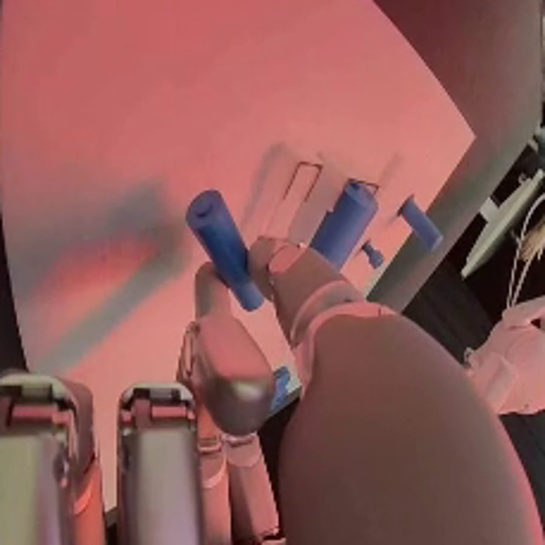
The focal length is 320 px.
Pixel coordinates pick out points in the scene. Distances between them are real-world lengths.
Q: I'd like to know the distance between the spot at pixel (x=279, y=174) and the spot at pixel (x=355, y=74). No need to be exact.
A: ~6 cm
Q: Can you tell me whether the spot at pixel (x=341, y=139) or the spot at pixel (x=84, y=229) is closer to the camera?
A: That's the spot at pixel (x=84, y=229).
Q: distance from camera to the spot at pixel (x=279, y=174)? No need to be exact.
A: Roughly 16 cm from the viewpoint.
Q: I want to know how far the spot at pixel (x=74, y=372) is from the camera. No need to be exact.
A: Close to 14 cm.
